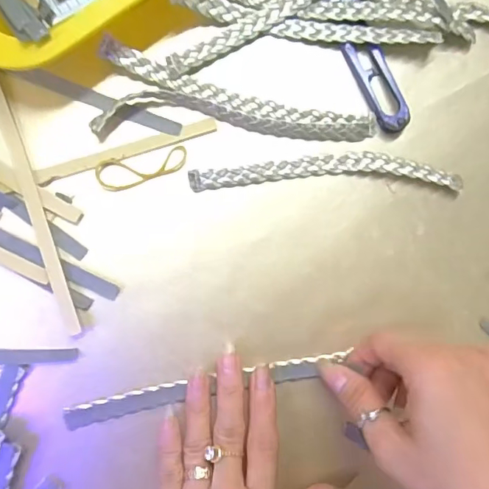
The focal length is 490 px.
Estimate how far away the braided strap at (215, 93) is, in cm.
29.6
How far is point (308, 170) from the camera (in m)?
0.301
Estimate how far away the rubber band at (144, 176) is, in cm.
29.4
